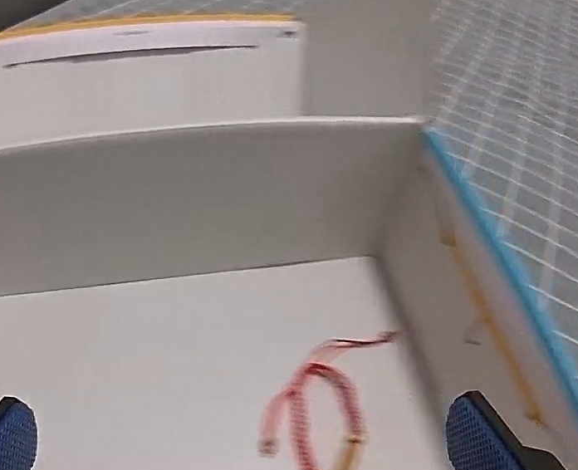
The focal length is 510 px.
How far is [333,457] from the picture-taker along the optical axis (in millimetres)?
267

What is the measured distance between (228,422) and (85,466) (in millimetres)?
84

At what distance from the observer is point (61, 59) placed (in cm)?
42.3

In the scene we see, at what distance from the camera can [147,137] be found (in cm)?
24.7

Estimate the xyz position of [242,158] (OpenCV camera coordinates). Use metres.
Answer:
(-0.025, -0.042, 0.274)

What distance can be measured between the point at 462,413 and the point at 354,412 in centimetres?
19.6

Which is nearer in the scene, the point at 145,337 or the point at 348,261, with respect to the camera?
the point at 145,337

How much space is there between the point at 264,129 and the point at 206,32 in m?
0.250

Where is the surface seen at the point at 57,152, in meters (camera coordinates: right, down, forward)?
(-0.115, -0.043, 0.236)

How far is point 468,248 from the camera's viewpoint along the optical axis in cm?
25.7

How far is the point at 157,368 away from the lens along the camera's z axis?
288mm

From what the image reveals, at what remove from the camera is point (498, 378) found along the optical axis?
0.781 feet

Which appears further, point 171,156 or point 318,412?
point 318,412

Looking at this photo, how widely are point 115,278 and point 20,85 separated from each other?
0.238m

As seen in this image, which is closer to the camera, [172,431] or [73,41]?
[172,431]

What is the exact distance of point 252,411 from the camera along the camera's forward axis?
0.916 feet

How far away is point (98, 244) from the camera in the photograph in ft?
0.955

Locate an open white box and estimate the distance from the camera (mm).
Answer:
(161,209), 285 mm
